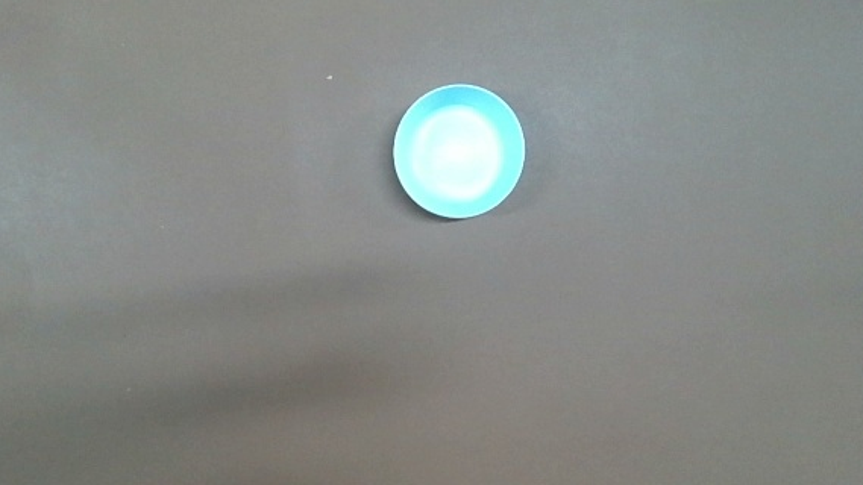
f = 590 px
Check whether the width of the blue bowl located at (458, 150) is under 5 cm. no
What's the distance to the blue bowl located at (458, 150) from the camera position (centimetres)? 57.3 cm
